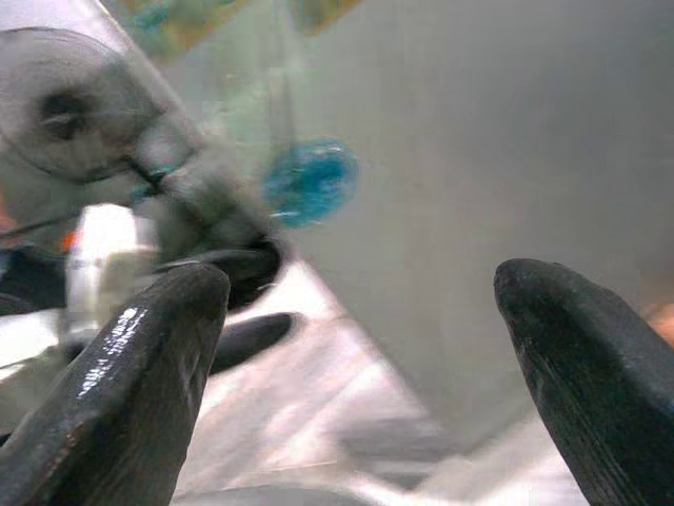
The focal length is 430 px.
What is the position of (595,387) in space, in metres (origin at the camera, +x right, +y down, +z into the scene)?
(0.042, 0.022, 0.067)

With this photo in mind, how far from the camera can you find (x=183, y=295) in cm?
8.1

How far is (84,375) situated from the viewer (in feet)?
0.200

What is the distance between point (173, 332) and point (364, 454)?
946mm

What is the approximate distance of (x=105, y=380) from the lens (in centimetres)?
6.0

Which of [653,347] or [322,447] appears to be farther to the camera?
[322,447]

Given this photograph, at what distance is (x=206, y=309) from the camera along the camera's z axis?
0.090 m

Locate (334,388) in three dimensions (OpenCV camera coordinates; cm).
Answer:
(0.4, 35.6, 107.2)

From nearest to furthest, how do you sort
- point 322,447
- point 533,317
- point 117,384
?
point 117,384 → point 533,317 → point 322,447

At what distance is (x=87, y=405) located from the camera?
5.8 cm

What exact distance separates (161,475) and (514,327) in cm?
7.4

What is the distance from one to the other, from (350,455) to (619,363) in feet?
3.175

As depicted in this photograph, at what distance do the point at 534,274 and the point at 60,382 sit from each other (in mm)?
86

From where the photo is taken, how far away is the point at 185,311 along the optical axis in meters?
0.080

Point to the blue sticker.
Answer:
[312,182]

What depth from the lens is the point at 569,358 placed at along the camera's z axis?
0.240 ft

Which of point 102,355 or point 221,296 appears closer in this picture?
point 102,355

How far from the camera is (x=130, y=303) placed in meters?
0.077
